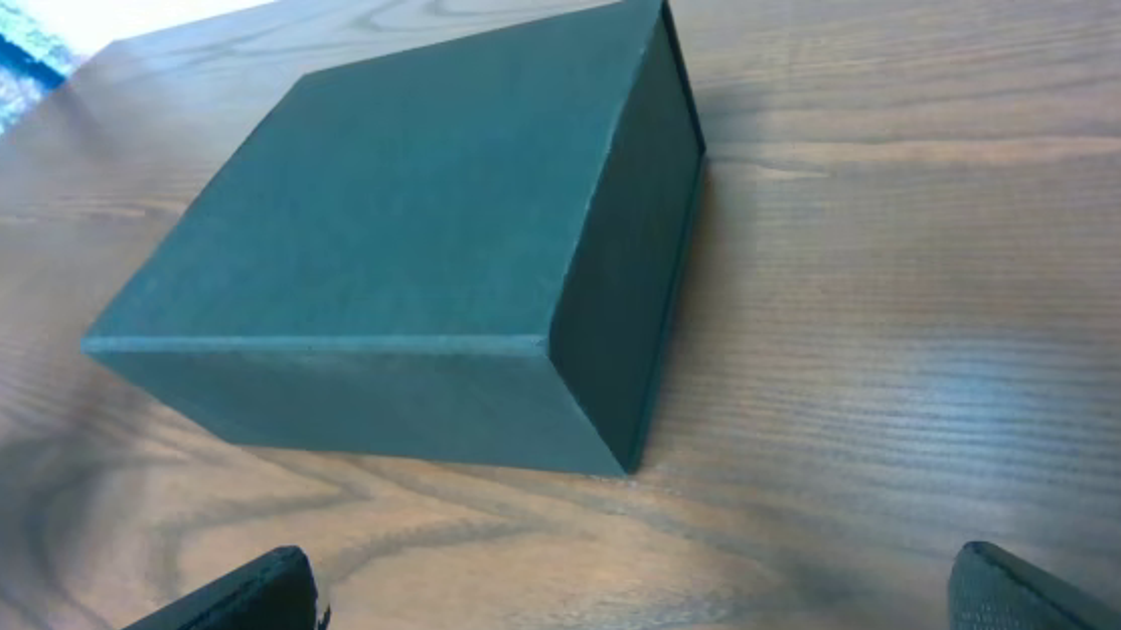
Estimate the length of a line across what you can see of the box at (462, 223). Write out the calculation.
Physical span: about 21.7 cm
Edges: (194, 201), (687, 242)
Span in the image = sqrt((687 - 194)^2 + (242 - 201)^2) = 495 px
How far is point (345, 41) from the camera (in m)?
0.58
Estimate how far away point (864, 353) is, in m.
0.24
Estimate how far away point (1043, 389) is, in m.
0.21
